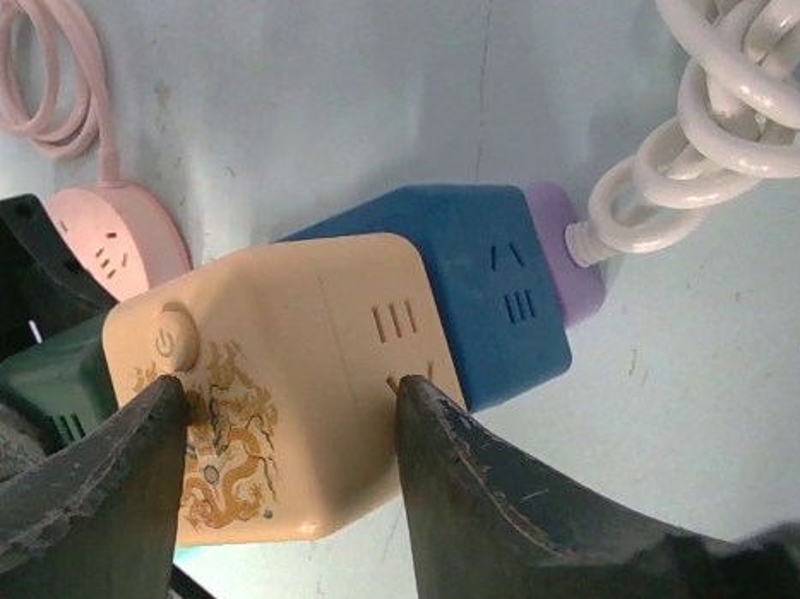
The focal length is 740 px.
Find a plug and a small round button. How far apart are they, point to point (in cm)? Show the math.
Plug: pixel (290, 331), depth ≈ 14.1 cm
Small round button: pixel (173, 344), depth ≈ 15.0 cm
Difference in the image plane ≈ 2.4 cm
Depth difference = 15.0 - 14.1 = 0.9 cm
Total distance = sqrt(difference in the image plane^2 + depth difference^2) = sqrt(2.4^2 + 0.9^2) = 2.6 cm
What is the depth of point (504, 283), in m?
0.20
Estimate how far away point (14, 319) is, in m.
0.29
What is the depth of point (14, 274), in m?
0.30
